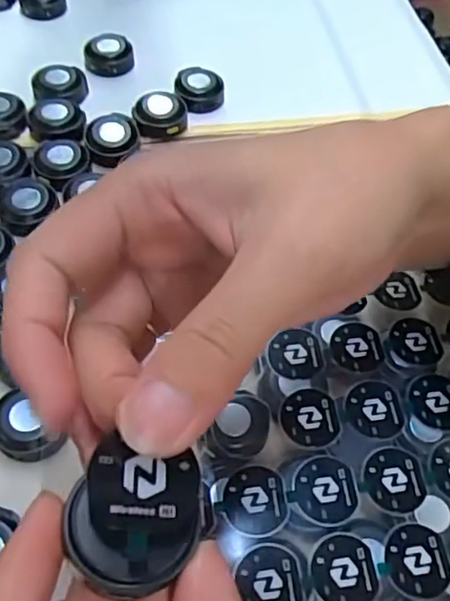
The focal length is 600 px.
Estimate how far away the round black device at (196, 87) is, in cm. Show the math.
Endpoints: (174, 90), (224, 90)
Real size ≈ 2.9 cm
Size in pixels = 224 - 174 = 50 px
Depth = focal length * real size / size in pixels = 600 * 2.9 / 50 = 34.8 cm
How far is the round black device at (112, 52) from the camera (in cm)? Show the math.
Endpoints: (83, 55), (134, 55)
Real size ≈ 3.1 cm
Size in pixels = 134 - 83 = 51 px
Depth = focal length * real size / size in pixels = 600 * 3.1 / 51 = 36.5 cm
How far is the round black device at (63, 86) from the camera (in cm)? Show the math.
Endpoints: (31, 81), (88, 85)
Real size ≈ 3.3 cm
Size in pixels = sqrt((88 - 31)^2 + (85 - 81)^2) = 57 px
Depth = focal length * real size / size in pixels = 600 * 3.3 / 57 = 34.7 cm
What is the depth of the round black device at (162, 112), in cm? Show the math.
Endpoints: (132, 115), (187, 115)
Real size ≈ 3.1 cm
Size in pixels = 187 - 132 = 55 px
Depth = focal length * real size / size in pixels = 600 * 3.1 / 55 = 33.8 cm
